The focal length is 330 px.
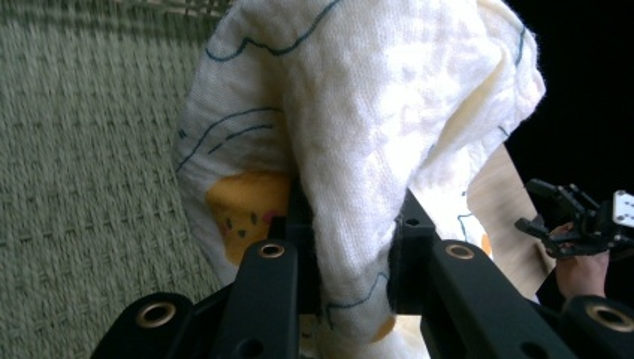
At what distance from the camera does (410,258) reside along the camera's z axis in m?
0.078

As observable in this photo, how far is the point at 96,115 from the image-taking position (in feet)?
0.782

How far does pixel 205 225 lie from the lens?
0.364ft

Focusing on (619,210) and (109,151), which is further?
(619,210)

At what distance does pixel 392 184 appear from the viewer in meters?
0.073

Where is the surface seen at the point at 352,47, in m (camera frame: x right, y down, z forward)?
(0.007, -0.028, 0.069)

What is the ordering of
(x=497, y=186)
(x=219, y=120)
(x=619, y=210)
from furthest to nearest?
(x=497, y=186) > (x=619, y=210) > (x=219, y=120)

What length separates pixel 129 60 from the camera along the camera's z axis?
0.873ft

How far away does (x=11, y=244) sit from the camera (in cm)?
18.7

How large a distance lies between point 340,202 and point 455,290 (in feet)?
0.094

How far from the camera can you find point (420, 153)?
0.256 ft

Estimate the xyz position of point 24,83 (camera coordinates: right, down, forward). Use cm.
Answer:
(-19.9, -6.6, 21.9)

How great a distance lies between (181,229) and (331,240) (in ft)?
0.672

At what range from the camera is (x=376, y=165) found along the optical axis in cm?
7.2

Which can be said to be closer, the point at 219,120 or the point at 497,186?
the point at 219,120

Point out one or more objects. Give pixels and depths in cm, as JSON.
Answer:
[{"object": "basket wall", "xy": [82, 163], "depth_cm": 22.3}, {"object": "cloth", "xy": [352, 150], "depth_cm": 7.1}]

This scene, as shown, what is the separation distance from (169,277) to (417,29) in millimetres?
228

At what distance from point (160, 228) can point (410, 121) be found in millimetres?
218
